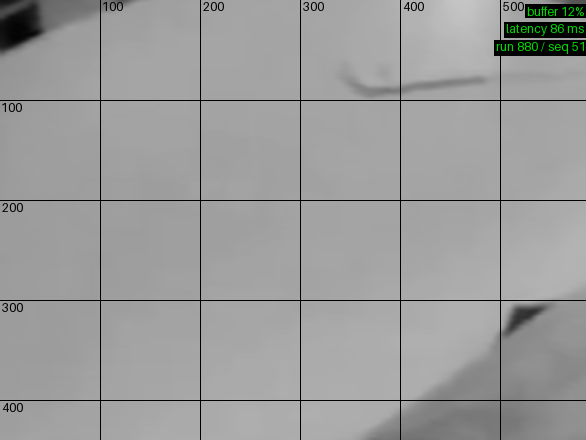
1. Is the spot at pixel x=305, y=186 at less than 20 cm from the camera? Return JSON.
{"value": false}
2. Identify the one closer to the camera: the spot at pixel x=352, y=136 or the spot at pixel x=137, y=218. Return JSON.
{"value": "spot at pixel x=137, y=218"}
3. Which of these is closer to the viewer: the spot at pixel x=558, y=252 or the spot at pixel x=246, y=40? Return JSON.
{"value": "spot at pixel x=558, y=252"}
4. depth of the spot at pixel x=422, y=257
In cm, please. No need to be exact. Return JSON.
{"value_cm": 19}
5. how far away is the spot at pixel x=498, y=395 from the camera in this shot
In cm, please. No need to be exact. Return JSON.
{"value_cm": 13}
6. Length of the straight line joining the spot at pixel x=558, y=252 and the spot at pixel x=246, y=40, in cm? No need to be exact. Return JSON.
{"value_cm": 38}
